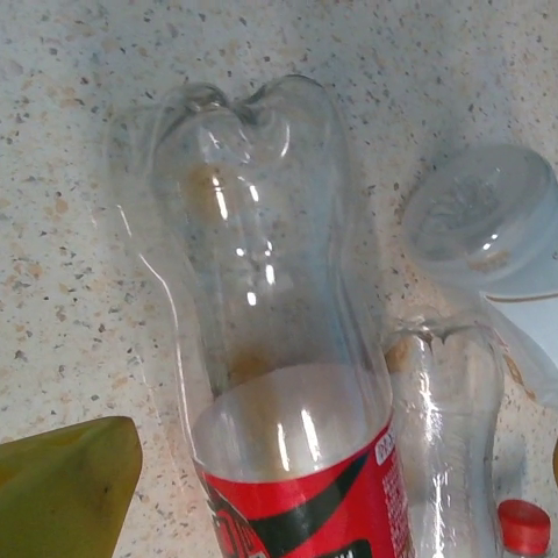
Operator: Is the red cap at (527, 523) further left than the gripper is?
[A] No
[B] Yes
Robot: [A] No
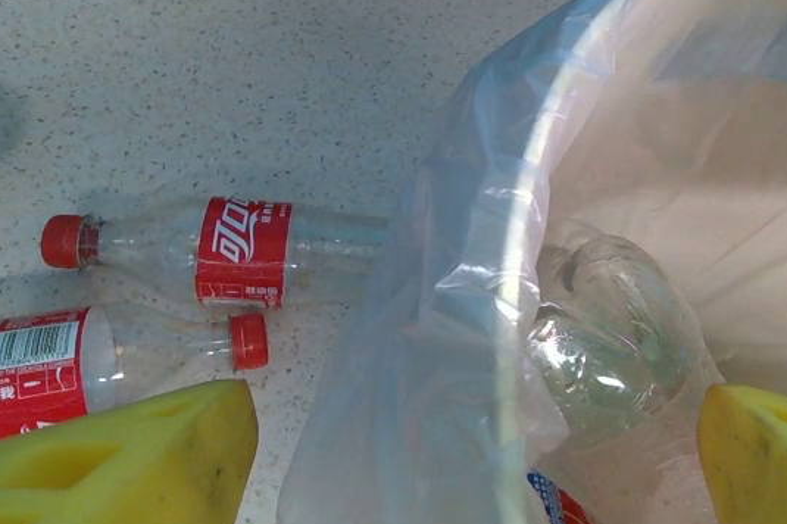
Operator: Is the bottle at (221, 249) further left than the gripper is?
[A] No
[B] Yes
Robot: [B] Yes
